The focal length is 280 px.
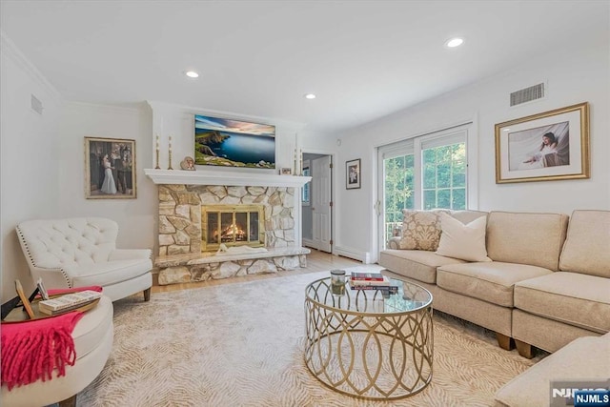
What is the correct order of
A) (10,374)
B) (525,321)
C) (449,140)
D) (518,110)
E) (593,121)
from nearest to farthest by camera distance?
(10,374) → (525,321) → (593,121) → (518,110) → (449,140)

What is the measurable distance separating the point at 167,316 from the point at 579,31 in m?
4.17

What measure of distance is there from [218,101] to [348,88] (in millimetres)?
1716

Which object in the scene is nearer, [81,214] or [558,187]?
[558,187]

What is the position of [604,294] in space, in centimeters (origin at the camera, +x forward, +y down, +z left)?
(159, 51, -168)

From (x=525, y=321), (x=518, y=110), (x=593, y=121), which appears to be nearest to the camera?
(x=525, y=321)

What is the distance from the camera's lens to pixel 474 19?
2062 millimetres

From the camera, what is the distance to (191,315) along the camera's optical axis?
261 cm

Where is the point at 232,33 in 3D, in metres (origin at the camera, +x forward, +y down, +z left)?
(2.25, -1.34, 0.58)

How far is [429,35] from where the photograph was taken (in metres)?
2.26

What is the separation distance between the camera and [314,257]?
534 centimetres

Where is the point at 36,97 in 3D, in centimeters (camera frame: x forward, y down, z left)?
(293, -109, 277)

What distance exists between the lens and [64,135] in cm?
372

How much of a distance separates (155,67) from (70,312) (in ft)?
7.58

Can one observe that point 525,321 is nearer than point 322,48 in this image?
Yes

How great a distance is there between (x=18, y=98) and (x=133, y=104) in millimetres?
1361

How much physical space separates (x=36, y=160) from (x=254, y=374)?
316 centimetres

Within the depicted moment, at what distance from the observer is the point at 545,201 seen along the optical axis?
2623mm

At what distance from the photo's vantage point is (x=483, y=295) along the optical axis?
204 centimetres

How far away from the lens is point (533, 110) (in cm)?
271

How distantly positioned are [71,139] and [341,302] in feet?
13.3

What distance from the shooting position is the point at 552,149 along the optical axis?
2.57 m

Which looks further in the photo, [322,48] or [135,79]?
[135,79]
